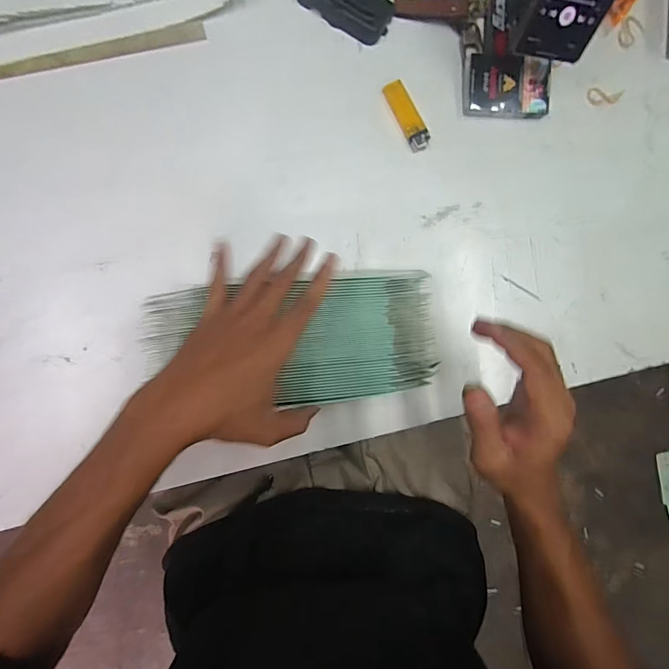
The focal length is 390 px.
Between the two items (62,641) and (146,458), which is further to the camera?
(62,641)

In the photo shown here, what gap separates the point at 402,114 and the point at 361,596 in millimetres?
538

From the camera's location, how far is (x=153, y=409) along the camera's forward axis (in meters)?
0.269

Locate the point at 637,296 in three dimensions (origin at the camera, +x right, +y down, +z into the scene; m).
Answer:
(0.372, -0.047, 0.480)

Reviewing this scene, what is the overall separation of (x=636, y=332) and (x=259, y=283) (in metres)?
0.461

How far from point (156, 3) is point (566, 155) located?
1.620 ft

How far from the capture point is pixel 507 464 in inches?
11.01

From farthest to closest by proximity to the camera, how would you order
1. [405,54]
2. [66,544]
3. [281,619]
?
[405,54]
[281,619]
[66,544]

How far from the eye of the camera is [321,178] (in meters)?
0.443

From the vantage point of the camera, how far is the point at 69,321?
1.336 ft

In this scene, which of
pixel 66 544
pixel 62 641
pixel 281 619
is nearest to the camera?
pixel 66 544

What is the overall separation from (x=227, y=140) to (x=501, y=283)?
35.2 cm

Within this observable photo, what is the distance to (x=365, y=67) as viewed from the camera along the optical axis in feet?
1.480

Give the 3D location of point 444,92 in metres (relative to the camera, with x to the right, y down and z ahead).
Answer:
(0.129, -0.284, 0.459)

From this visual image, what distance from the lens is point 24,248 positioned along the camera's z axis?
404mm

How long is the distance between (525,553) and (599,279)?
0.330 m

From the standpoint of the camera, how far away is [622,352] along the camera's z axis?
47.6 centimetres

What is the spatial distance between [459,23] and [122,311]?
0.506 metres

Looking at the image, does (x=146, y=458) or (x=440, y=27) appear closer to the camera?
(x=146, y=458)

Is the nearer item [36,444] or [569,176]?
[36,444]

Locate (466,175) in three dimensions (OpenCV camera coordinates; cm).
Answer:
(15.7, -18.9, 46.3)

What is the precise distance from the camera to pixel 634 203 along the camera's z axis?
0.475 metres

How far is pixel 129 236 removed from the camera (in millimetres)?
416
